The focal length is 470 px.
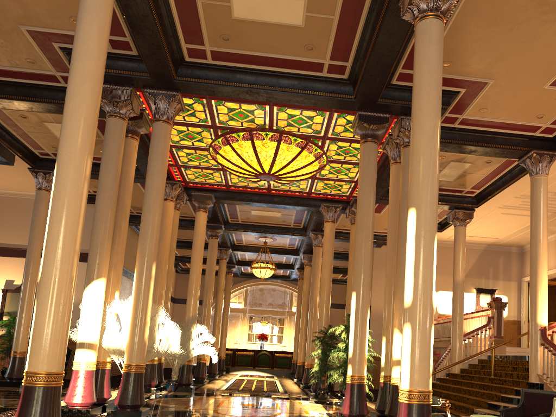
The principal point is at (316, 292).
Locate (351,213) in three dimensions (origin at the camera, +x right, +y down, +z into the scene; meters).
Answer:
(1.09, -2.44, 14.59)

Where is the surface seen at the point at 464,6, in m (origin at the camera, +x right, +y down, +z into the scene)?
(2.04, -4.03, 6.64)

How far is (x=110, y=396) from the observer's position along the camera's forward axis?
8.93 metres

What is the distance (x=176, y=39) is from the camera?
7611mm

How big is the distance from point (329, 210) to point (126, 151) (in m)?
6.67

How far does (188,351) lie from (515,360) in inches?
351

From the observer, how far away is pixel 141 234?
8.43 meters

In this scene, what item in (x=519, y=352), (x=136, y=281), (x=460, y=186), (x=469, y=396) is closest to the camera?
(x=136, y=281)

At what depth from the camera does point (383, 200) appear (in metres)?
14.0

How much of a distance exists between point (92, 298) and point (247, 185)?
7139 millimetres

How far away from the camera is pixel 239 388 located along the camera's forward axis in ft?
52.0

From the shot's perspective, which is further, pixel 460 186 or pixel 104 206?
pixel 460 186

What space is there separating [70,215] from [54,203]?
205 millimetres

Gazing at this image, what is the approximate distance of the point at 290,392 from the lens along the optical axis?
15439mm

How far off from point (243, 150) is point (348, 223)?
24.6 ft

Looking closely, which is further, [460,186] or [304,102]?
[460,186]

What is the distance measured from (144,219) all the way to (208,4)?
360 centimetres

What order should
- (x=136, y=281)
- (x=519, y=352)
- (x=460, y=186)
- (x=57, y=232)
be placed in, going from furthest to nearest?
(x=519, y=352) → (x=460, y=186) → (x=136, y=281) → (x=57, y=232)

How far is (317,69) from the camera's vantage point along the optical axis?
8294 millimetres

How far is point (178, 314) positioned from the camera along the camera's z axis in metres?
29.8

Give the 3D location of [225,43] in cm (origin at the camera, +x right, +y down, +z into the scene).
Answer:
(-153, -408, 772)

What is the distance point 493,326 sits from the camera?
1433 cm

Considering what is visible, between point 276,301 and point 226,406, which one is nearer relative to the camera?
point 226,406
